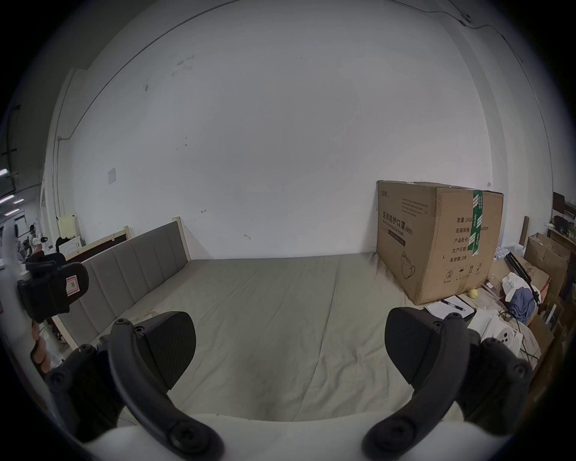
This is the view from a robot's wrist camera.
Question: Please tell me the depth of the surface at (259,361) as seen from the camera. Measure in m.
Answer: 0.434 m

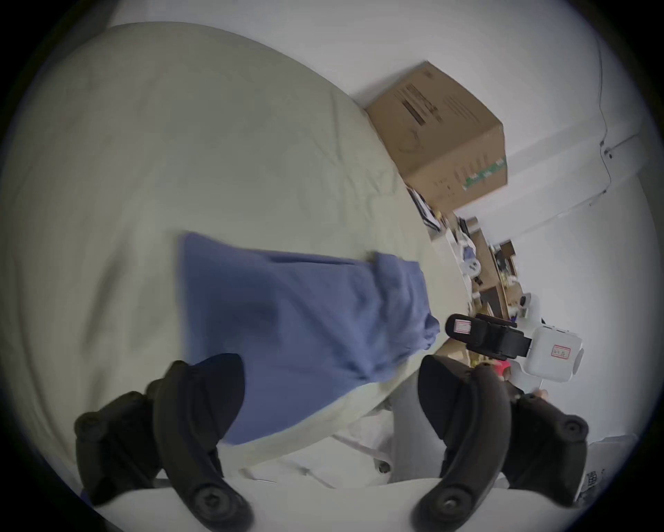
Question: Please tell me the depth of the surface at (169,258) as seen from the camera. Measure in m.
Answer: 0.122 m

